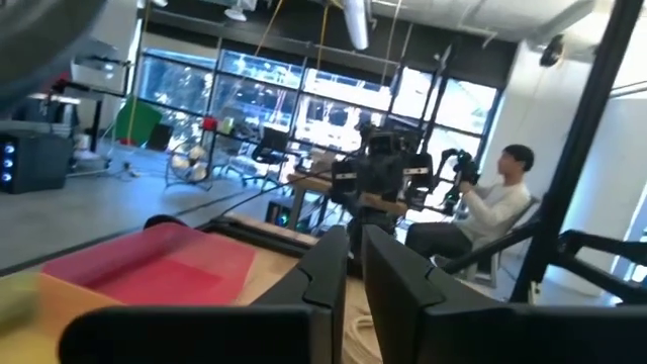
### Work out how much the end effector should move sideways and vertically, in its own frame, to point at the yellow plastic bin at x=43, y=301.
33.1 centimeters to the left, 19.5 centimeters down

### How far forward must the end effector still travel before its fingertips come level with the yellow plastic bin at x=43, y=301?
20.3 centimeters

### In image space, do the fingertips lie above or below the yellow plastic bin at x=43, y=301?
above

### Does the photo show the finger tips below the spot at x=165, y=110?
yes

